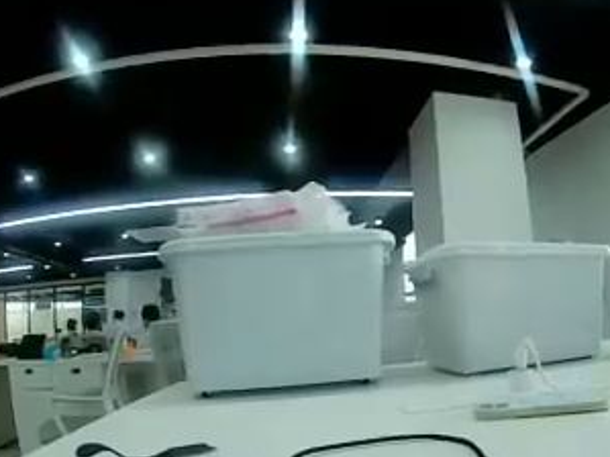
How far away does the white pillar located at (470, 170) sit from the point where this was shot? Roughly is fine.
297cm

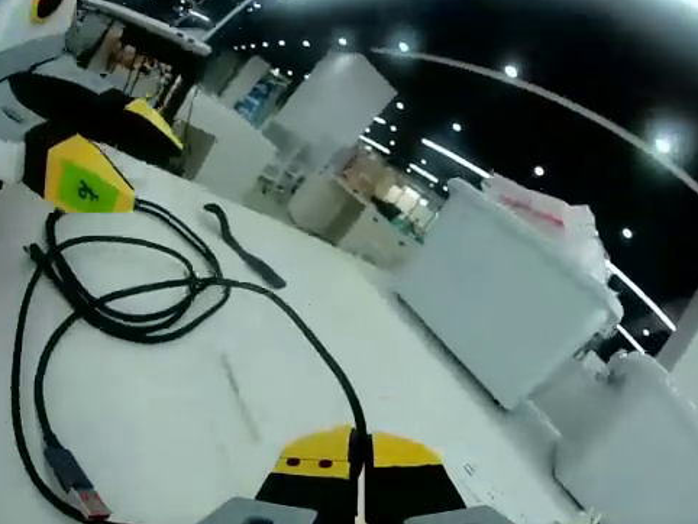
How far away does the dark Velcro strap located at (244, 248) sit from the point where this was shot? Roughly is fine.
36cm

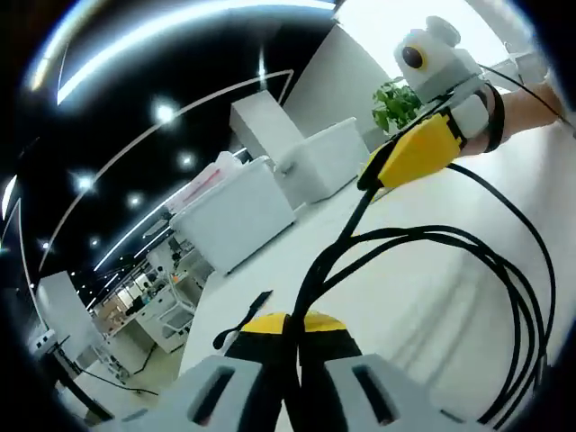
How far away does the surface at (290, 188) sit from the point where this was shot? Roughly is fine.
89cm

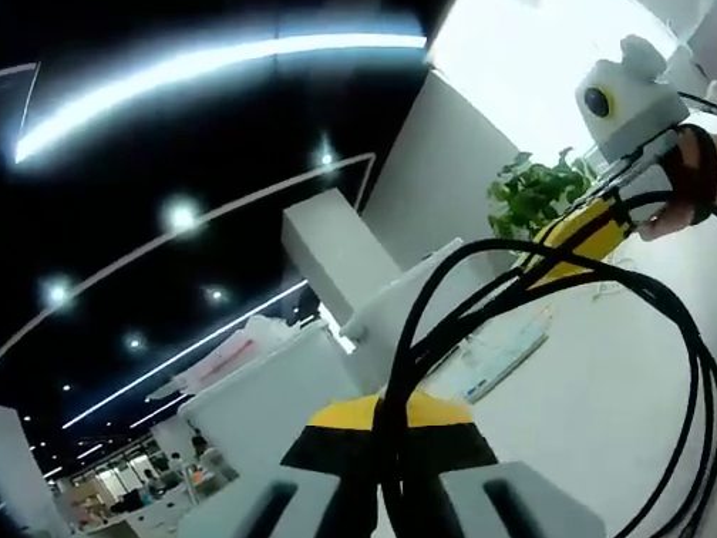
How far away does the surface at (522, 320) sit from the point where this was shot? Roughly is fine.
51cm

